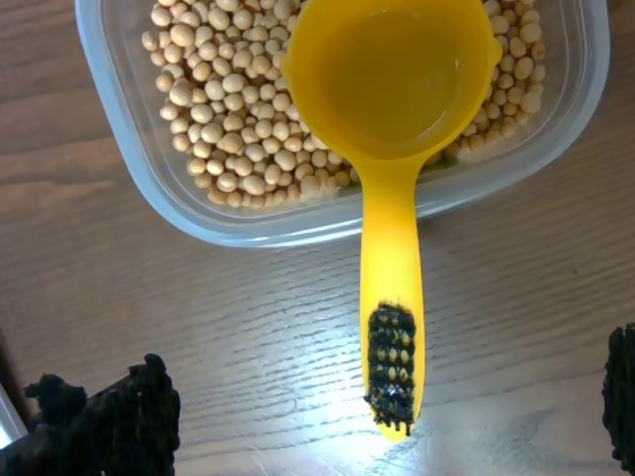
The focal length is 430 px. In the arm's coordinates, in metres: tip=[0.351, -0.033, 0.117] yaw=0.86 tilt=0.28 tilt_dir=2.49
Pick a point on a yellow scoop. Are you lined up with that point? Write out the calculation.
Yellow scoop: pixel (390, 60)
Going straight down, the gripper lands at: (380, 319)
Error right in the image ≈ 0.004 m
Error up in the image ≈ 0.086 m
Image right, in the arm's axes = (cos(yaw), sin(yaw)) = (cos(0.86), sin(0.86)) = (0.652, 0.758)
Image up, in the arm's axes = (-sin(yaw), cos(yaw)) = (-0.758, 0.652)
Move = error right * image right + error up * image up = 0.004 * (0.652, 0.758) + 0.086 * (-0.758, 0.652) = (-0.063, 0.059) m
New position = tip + move = (0.351, -0.033) + (-0.063, 0.059) = (0.288, 0.026) m
Distance to move = sqrt((-0.063)^2 + 0.059^2) = 0.086 m
Lined up (within 0.02 m)? 0.086 >= 0.02, so no
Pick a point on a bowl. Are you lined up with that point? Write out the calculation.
Bowl: pixel (114, 21)
Going straight down, the gripper lands at: (380, 319)
Error right in the image ≈ -0.086 m
Error up in the image ≈ 0.096 m
Image right, in the arm's axes = (cos(yaw), sin(yaw)) = (cos(0.86), sin(0.86)) = (0.652, 0.758)
Image up, in the arm's axes = (-sin(yaw), cos(yaw)) = (-0.758, 0.652)
Move = error right * image right + error up * image up = -0.086 * (0.652, 0.758) + 0.096 * (-0.758, 0.652) = (-0.129, -0.003) m
New position = tip + move = (0.351, -0.033) + (-0.129, -0.003) = (0.222, -0.036) m
Distance to move = sqrt((-0.129)^2 + (-0.003)^2) = 0.129 m
Lined up (within 0.02 m)? 0.129 >= 0.02, so no
